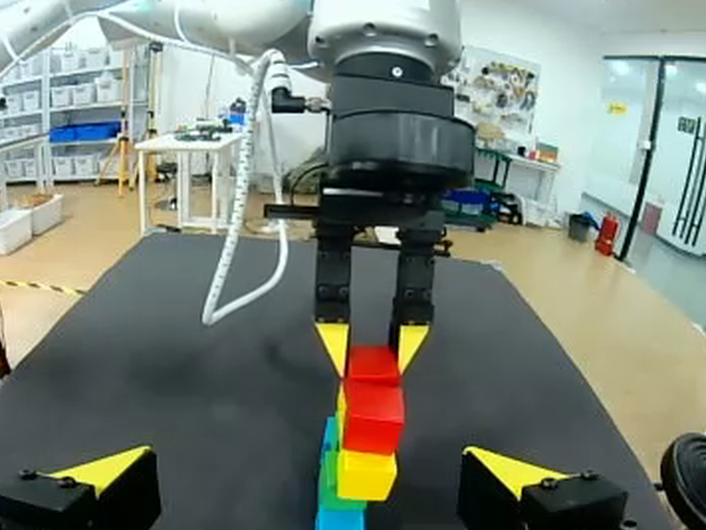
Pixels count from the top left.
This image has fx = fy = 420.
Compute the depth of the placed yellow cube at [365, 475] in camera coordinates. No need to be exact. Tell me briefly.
The placed yellow cube at [365, 475] has a depth from the camera of 9 in.

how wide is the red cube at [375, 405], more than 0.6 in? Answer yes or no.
yes

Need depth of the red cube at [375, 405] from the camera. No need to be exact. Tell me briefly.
From the viewpoint of this photo, the red cube at [375, 405] is 9 in away.

